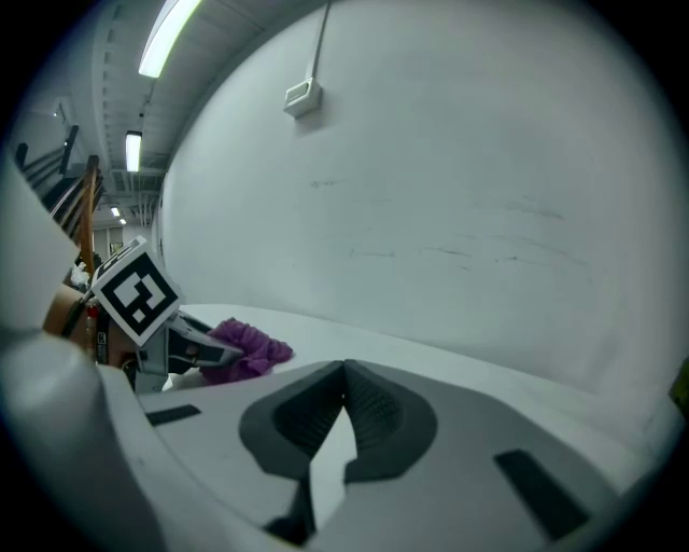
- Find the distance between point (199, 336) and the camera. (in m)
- Approx. 0.141m.
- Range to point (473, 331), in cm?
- Approx. 24.1cm.
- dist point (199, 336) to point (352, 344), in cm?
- Approx. 23.3cm.
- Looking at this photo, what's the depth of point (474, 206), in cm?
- Approx. 21.4cm.
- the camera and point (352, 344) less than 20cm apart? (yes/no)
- No.
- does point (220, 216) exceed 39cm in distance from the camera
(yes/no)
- Yes.
